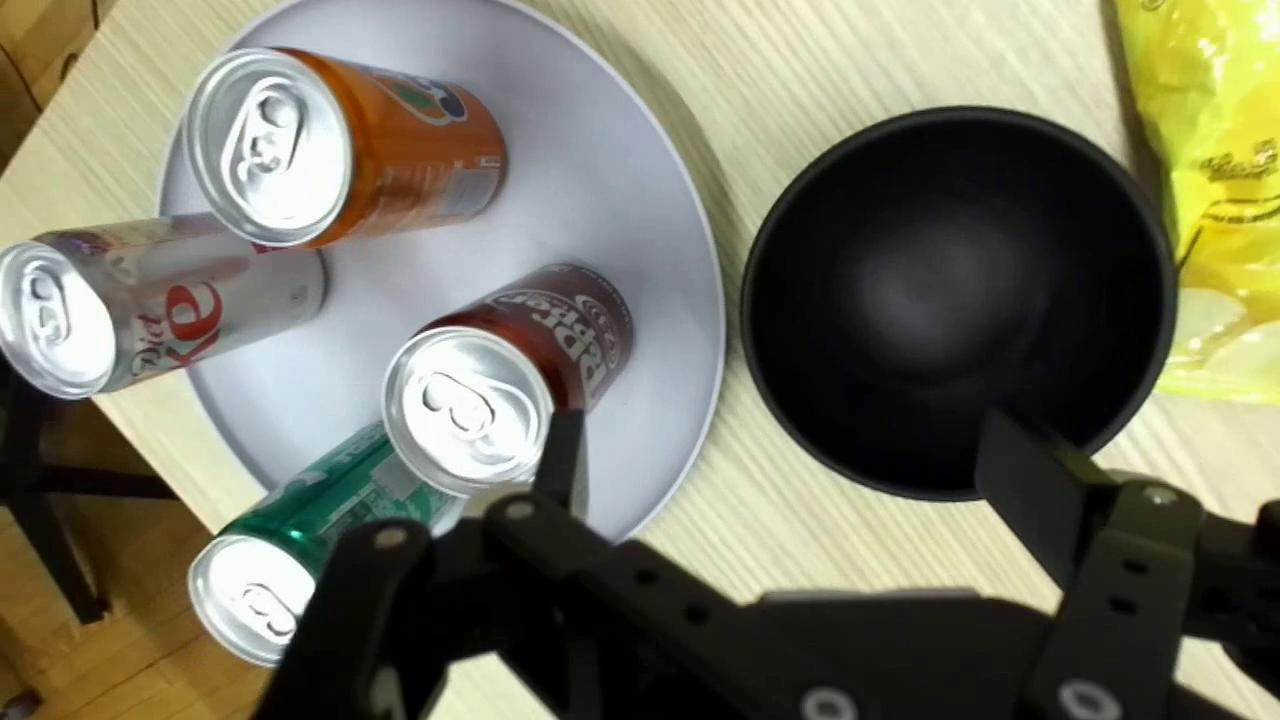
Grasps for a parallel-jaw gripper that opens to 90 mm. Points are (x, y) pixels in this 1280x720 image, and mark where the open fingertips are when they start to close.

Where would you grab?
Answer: [[316, 17], [355, 269]]

